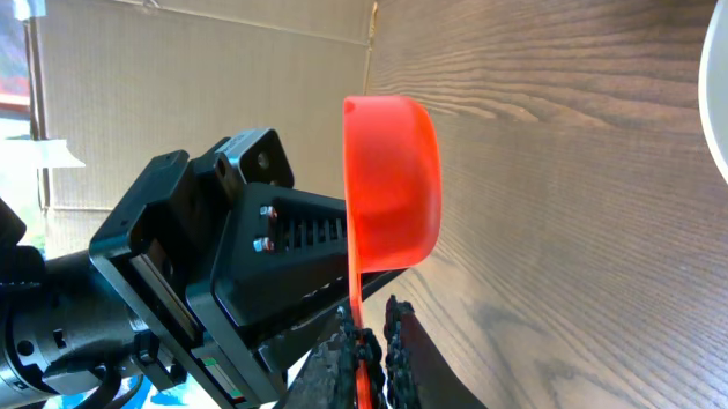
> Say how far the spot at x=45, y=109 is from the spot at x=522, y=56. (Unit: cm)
Best guess: 78.6 cm.
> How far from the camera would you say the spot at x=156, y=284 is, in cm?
It's about 11.6 cm away.
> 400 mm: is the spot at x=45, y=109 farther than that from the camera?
yes
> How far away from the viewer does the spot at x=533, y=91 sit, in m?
0.356 m.
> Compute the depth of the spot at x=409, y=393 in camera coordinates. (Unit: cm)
6.1 cm or so.
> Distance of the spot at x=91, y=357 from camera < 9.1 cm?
no
